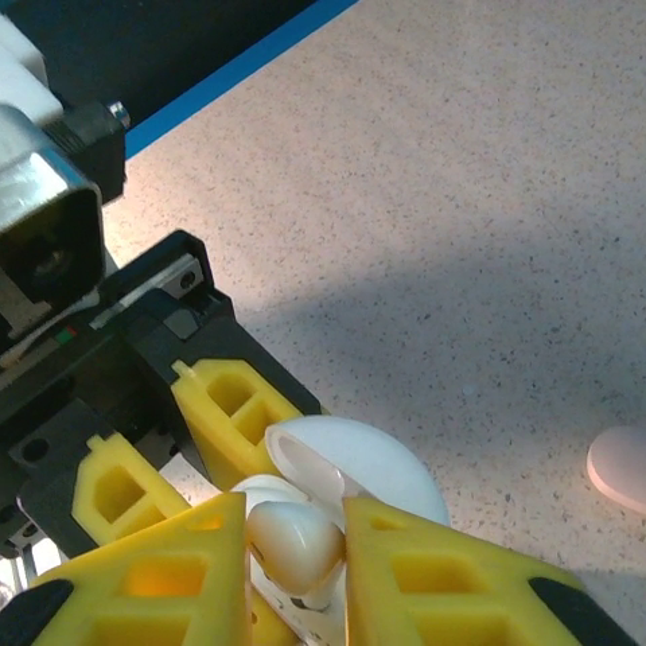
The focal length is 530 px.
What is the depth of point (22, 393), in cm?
12.8
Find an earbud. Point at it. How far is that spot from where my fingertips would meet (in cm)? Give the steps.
Where the fingertips would meet: at (297, 524), depth ≈ 9.3 cm
Earbud: at (295, 544), depth ≈ 8.2 cm
Ahead = object depth - fingertip depth = 8.2 - 9.3 = -1.1 cm
Right of the fingertips ≈ -0.1 cm
Down from the fingertips ≈ -0.1 cm
Distance = √(ahead² + right² + down²) = √((-1.1)² + (-0.1)² + (-0.1)²) = 1.1 cm
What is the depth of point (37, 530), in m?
0.156
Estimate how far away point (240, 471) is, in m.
0.130
